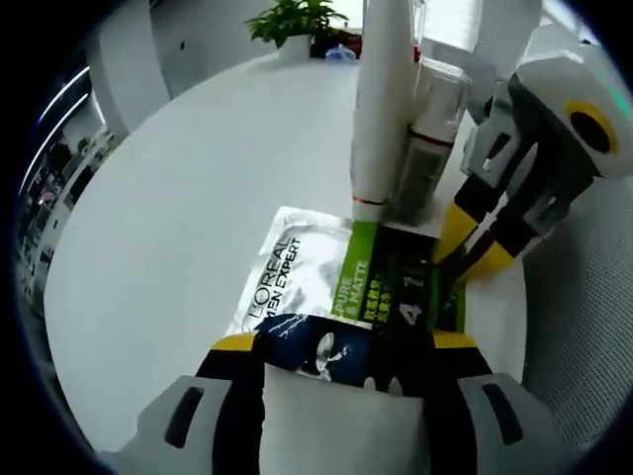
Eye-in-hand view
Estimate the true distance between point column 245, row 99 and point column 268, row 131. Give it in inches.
Estimated: 8.5in.
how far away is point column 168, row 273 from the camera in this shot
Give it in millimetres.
The camera is 145mm from point column 168, row 273.
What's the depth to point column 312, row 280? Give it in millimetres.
141mm or so.
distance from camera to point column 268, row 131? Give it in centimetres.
Somewhere near 25.4cm.
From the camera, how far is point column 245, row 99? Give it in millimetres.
Point column 245, row 99 sits about 351mm away.
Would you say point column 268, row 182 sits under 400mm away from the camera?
yes
